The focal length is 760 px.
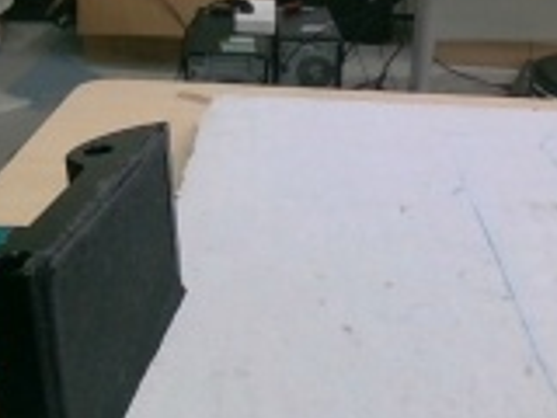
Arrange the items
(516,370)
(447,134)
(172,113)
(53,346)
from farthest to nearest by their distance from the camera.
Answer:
(172,113), (447,134), (516,370), (53,346)

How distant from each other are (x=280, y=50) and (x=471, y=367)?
154.8 cm

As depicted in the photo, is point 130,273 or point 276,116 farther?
point 276,116

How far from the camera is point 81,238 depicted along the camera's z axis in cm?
7.8

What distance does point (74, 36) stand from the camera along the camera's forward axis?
9.490 ft

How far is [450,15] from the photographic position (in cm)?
191.8

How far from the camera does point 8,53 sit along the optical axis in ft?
8.758

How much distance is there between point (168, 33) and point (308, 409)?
2397 millimetres

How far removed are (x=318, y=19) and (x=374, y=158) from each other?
60.53 inches

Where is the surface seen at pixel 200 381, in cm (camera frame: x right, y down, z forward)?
(-2.2, 5.1, 23.5)

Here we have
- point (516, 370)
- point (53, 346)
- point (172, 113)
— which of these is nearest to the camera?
point (53, 346)

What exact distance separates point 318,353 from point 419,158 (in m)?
0.163

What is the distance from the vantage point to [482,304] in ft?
0.878

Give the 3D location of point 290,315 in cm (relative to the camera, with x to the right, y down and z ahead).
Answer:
(0.5, 3.6, 26.3)

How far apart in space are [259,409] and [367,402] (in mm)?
31

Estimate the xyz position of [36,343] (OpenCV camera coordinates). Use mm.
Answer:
(-22, 12, 73)

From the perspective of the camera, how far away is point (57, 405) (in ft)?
0.247

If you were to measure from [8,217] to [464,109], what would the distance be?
254 millimetres

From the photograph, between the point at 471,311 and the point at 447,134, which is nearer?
the point at 471,311

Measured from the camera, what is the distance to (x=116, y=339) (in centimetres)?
8.6

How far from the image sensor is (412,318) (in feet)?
0.852

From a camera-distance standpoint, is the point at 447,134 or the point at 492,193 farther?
the point at 447,134

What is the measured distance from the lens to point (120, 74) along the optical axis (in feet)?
8.128
